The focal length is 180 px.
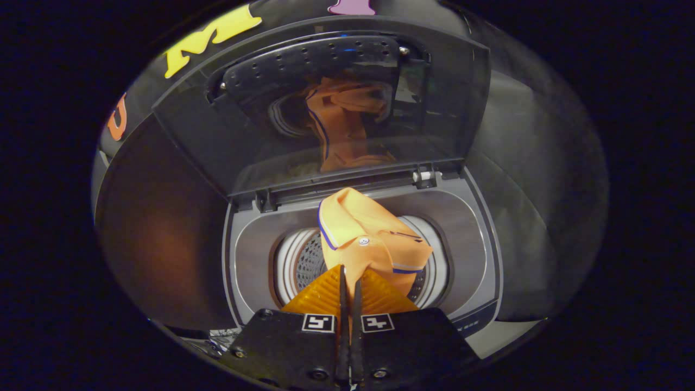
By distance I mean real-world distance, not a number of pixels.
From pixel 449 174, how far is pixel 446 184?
23 mm

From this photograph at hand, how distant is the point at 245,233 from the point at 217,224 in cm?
7.2

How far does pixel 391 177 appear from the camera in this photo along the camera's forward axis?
0.235 m

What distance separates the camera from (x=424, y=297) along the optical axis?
16.7cm

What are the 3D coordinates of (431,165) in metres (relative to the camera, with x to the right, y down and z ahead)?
(0.109, -0.051, 0.219)

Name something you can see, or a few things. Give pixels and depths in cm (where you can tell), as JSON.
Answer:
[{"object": "orange polo shirt", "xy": [368, 236], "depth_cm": 13.7}, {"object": "grey top-loading washing machine", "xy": [467, 228]}]

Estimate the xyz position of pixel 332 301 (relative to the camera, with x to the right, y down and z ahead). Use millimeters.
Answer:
(-12, 71, 86)

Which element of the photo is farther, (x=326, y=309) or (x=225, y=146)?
(x=225, y=146)

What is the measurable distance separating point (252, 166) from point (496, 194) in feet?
2.142

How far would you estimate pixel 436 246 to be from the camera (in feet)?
0.688

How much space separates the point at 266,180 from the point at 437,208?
0.242 meters

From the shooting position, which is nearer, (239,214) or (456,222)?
(456,222)

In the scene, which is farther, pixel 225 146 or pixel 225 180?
pixel 225 180

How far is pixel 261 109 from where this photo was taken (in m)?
0.131

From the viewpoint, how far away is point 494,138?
0.377m

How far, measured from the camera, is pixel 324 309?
78mm

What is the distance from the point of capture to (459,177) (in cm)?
23.1

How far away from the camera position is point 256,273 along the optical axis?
0.204 m
